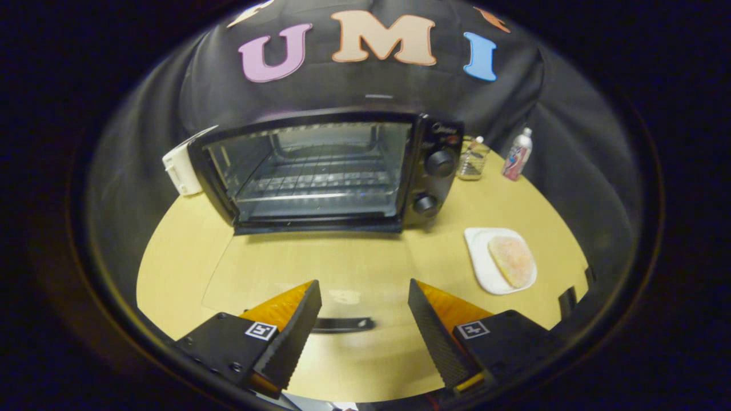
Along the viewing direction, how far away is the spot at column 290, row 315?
8.5 centimeters
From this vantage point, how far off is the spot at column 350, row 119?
15.7 centimeters
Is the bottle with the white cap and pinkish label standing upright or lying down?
Standing upright.
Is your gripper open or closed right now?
It is open.
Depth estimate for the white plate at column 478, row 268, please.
23.9 centimeters
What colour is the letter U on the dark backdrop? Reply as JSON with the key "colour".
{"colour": "purple"}
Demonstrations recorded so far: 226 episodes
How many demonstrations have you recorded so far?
226 episodes.
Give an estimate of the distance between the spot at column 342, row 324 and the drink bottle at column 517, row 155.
61.2 centimeters
